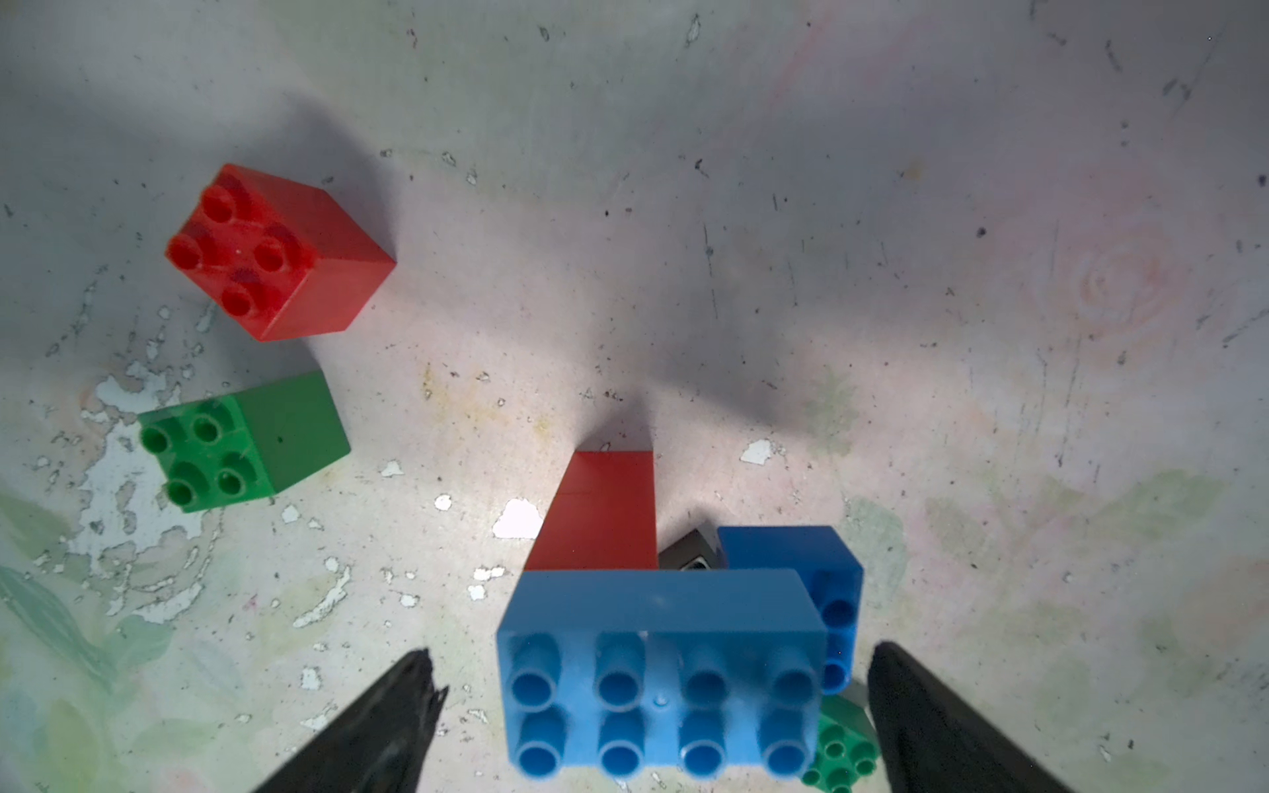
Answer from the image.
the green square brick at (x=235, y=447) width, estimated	3.1 centimeters.
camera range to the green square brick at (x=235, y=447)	14.0 centimeters.
